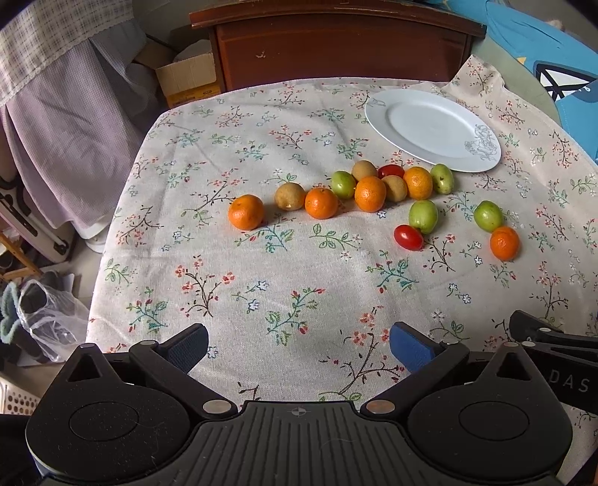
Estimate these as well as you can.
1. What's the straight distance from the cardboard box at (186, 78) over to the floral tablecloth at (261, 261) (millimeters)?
approx. 470 millimeters
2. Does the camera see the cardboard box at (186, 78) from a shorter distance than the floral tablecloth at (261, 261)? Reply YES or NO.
NO
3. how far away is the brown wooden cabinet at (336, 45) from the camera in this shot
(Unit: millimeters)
approx. 343 millimeters
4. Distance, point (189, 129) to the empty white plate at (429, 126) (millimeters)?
approx. 345 millimeters
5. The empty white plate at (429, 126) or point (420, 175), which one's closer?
point (420, 175)
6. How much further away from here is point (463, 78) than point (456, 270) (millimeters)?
approx. 144 millimeters
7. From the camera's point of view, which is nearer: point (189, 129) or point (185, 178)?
point (185, 178)
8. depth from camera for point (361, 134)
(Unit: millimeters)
approx. 327 millimeters
